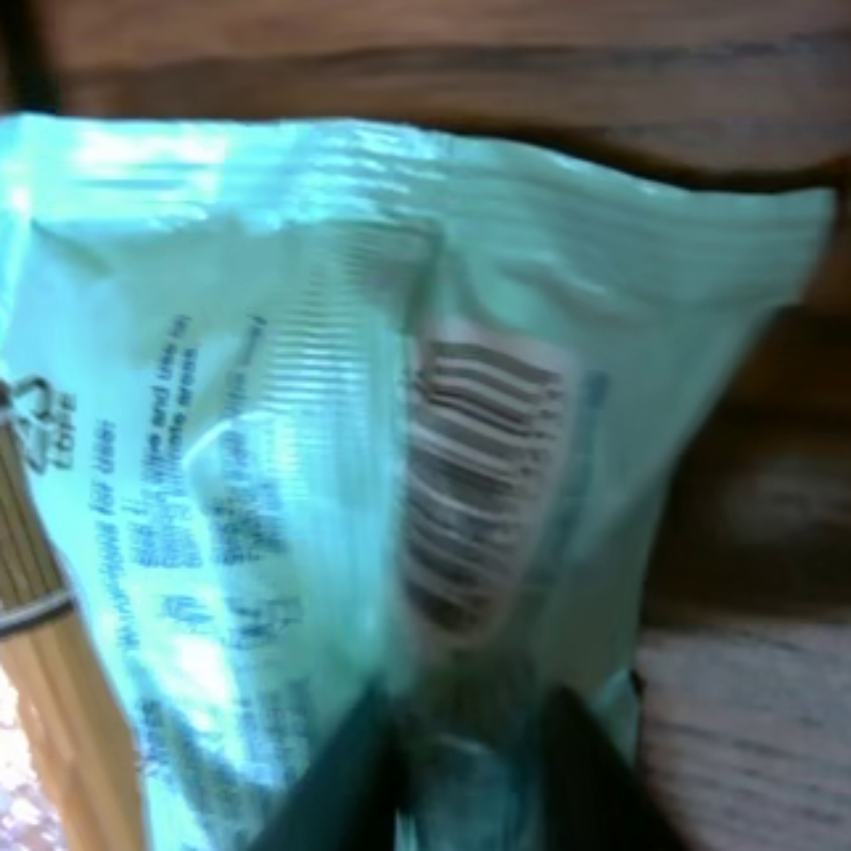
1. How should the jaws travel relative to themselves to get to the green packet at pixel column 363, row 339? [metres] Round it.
left by 0.01 m; up by 0.04 m; forward by 0.00 m
